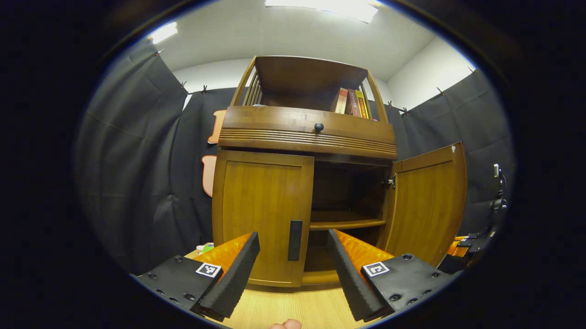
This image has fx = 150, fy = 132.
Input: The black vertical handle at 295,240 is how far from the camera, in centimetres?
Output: ~34.7 centimetres
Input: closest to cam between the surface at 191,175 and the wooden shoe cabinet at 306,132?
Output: the wooden shoe cabinet at 306,132
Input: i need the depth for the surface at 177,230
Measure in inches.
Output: ~28.2 inches
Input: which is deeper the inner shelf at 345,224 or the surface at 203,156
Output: the surface at 203,156
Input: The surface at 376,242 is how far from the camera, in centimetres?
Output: ~40.5 centimetres
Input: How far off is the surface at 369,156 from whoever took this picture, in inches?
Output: ~15.6 inches
